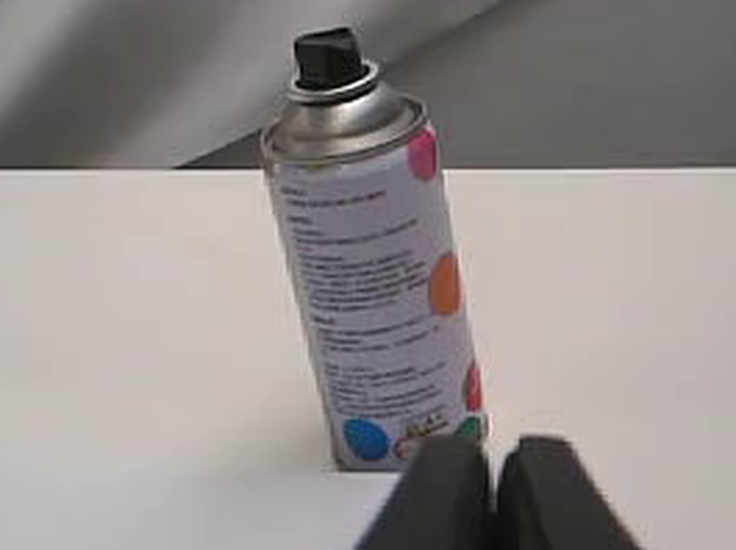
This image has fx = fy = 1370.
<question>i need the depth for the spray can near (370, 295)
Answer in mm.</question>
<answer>About 470 mm from the camera.</answer>
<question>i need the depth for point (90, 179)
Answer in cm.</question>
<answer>Maybe 84.4 cm.</answer>
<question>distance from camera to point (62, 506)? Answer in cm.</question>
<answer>Somewhere near 53.6 cm.</answer>
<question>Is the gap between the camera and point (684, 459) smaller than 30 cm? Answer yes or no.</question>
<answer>No</answer>
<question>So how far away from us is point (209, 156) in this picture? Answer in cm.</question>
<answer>Estimated at 114.2 cm.</answer>
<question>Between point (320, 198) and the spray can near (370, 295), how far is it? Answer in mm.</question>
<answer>They're about 40 mm apart.</answer>
